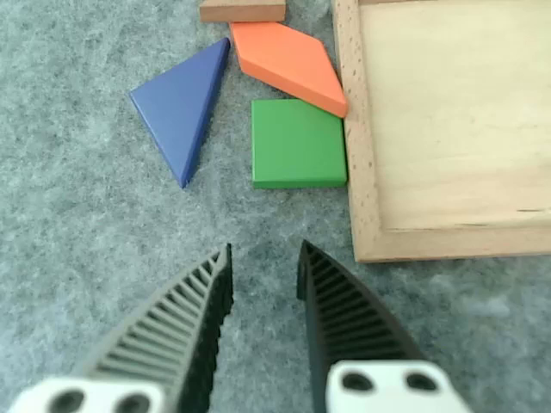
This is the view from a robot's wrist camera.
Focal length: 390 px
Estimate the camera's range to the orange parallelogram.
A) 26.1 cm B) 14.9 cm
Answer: B
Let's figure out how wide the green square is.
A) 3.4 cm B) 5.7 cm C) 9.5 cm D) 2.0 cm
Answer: A
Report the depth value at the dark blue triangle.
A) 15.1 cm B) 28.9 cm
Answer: A
